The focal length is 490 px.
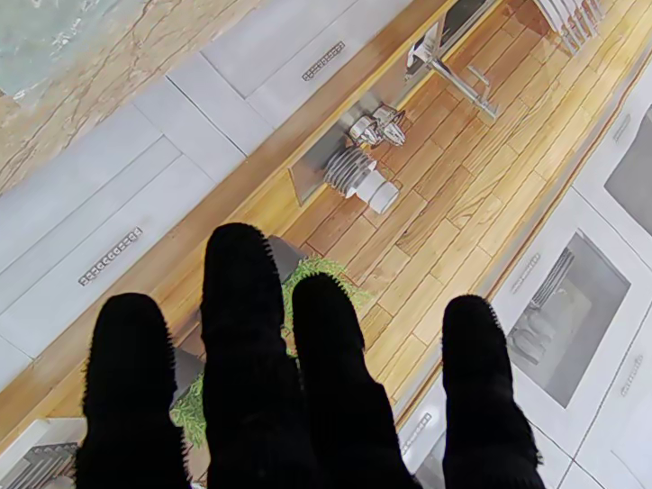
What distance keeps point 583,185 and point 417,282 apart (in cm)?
32.4

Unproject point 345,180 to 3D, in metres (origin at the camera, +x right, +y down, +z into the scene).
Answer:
(0.026, -0.078, 0.609)

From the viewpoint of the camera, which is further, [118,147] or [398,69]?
[398,69]

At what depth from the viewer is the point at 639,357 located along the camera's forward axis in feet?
2.21

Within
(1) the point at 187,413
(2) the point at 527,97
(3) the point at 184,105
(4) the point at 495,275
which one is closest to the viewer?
(1) the point at 187,413

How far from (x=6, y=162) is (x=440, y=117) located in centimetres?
49.8

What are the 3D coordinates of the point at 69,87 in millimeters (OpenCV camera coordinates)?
(-197, -121, 406)

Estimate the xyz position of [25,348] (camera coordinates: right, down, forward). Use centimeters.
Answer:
(-28.7, 10.1, 49.0)

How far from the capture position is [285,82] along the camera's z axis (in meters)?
0.62

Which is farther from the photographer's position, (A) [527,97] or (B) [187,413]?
(A) [527,97]

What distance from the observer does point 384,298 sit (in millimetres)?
587

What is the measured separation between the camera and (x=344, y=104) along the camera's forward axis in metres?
0.64

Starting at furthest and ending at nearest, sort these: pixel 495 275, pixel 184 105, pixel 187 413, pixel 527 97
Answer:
pixel 527 97 > pixel 495 275 > pixel 184 105 > pixel 187 413

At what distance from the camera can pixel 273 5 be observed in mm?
634

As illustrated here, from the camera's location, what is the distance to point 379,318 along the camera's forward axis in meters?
0.58

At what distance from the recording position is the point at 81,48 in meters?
0.37

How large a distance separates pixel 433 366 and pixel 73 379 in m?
0.39

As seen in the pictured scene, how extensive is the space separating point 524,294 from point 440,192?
17.9 cm

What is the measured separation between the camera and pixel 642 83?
0.81 m

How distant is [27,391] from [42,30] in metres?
0.34

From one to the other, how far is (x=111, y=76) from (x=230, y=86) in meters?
0.17

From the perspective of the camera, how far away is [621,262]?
703 mm

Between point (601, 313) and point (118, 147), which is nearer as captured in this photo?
point (118, 147)
